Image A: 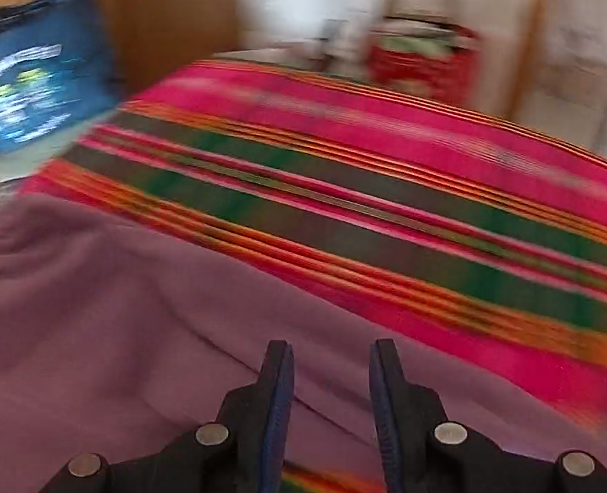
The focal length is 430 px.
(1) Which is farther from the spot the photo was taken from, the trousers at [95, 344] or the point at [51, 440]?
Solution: trousers at [95, 344]
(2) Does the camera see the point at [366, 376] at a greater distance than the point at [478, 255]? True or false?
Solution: false
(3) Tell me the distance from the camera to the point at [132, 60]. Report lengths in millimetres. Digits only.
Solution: 978
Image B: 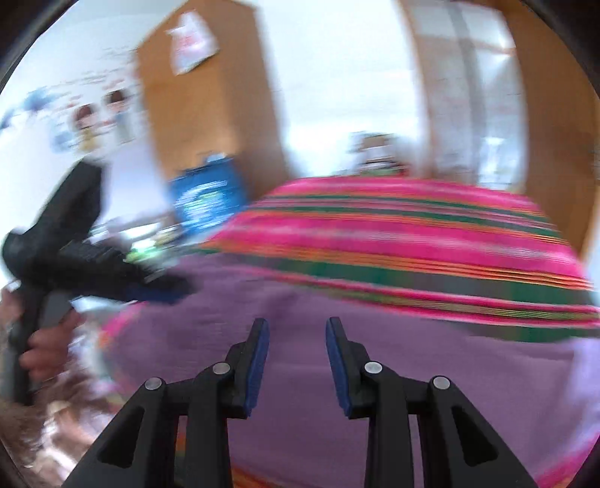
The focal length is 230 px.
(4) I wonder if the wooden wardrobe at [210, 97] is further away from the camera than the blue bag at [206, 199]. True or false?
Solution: true
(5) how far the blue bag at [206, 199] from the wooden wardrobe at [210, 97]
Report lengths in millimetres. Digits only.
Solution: 665
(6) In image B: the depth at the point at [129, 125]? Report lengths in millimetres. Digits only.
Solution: 1097
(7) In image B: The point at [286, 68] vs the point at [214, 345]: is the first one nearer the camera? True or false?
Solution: false
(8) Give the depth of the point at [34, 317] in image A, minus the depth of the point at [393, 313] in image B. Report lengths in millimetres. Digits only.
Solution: 39
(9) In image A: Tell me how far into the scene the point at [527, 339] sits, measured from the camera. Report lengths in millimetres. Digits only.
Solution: 264
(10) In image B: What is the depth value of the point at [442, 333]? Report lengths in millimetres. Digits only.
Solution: 164
